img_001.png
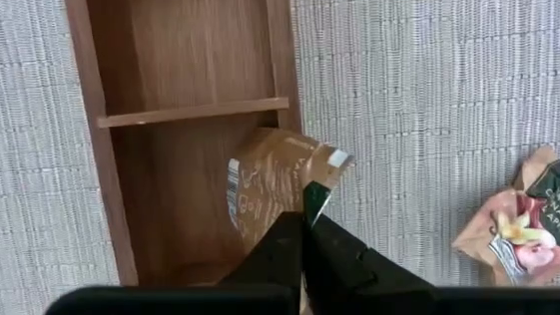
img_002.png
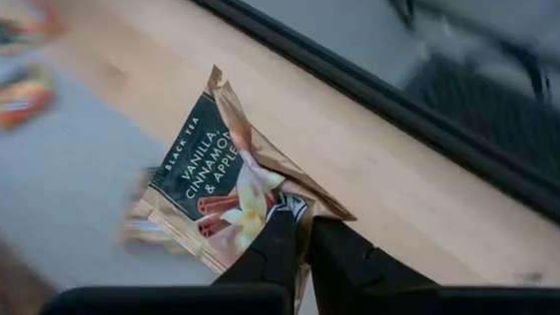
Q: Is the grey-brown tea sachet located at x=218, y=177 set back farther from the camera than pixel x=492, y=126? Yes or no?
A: No.
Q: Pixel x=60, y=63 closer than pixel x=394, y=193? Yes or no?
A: No.
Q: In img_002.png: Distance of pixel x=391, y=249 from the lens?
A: 0.231 m from the camera.
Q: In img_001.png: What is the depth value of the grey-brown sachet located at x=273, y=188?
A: It's about 0.109 m away.
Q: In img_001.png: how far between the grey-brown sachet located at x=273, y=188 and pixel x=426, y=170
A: The distance is about 0.099 m.
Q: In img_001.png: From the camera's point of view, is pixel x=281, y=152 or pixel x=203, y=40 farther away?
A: Pixel x=203, y=40 is further.
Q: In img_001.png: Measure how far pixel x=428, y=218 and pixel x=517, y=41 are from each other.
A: Best guess: 0.097 m.
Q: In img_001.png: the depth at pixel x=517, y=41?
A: About 0.161 m from the camera.
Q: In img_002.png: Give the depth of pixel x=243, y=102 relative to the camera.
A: 0.301 m or so.
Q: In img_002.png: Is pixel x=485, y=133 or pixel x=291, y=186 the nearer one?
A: Pixel x=291, y=186, by the look of it.
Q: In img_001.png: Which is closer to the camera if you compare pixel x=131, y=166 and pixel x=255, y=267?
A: Pixel x=255, y=267, by the look of it.
